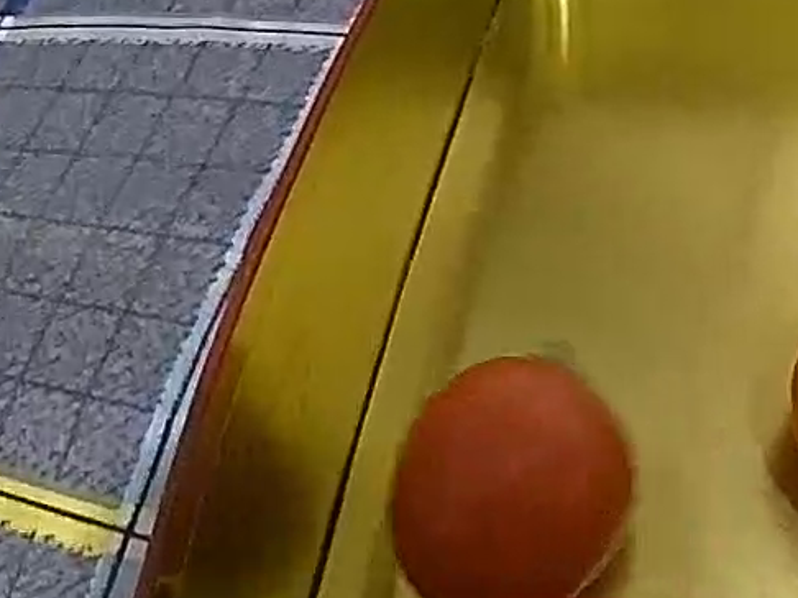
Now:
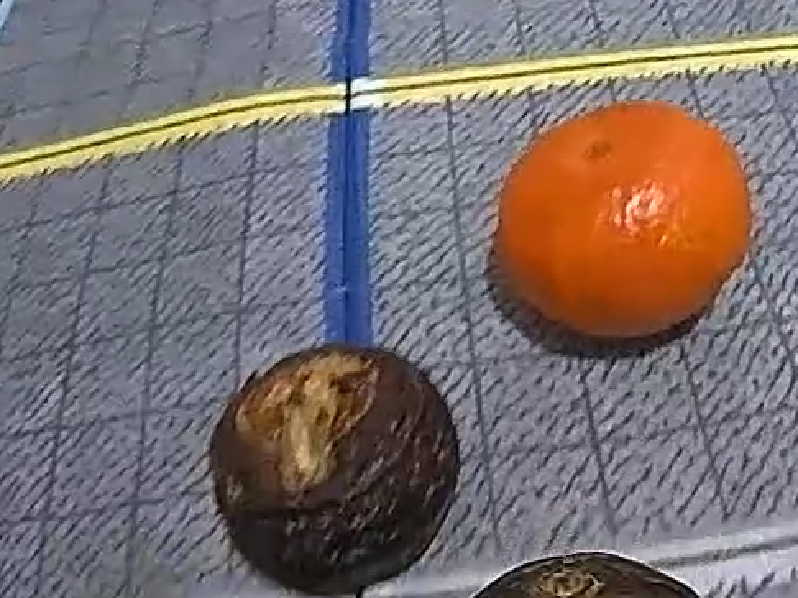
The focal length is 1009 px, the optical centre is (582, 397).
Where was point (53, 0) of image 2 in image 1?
out of view
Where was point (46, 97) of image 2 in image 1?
out of view
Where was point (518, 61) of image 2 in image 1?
out of view
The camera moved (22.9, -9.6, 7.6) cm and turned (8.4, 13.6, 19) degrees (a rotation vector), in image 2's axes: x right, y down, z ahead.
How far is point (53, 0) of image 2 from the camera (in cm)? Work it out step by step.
Same point in image 1: out of view, so can't triangulate
Depth ≈ 22.7 cm
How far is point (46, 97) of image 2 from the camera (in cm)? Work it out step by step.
Same point in image 1: out of view, so can't triangulate
Depth ≈ 20.2 cm
